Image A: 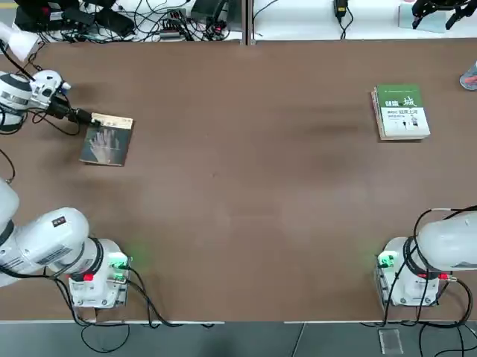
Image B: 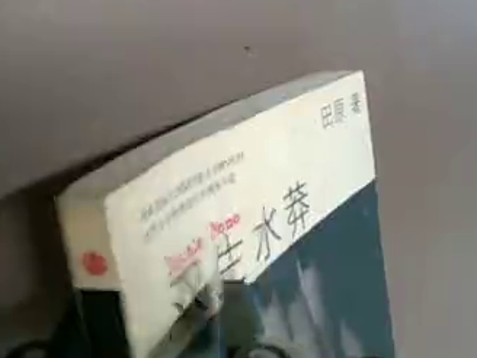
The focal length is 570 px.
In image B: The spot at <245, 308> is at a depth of 0.136 meters.
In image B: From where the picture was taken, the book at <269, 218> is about 0.175 meters away.
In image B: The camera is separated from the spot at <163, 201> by 0.135 meters.
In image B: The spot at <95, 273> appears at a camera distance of 0.125 meters.
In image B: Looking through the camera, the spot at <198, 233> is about 0.147 meters away.
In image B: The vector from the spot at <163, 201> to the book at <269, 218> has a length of 0.049 meters.
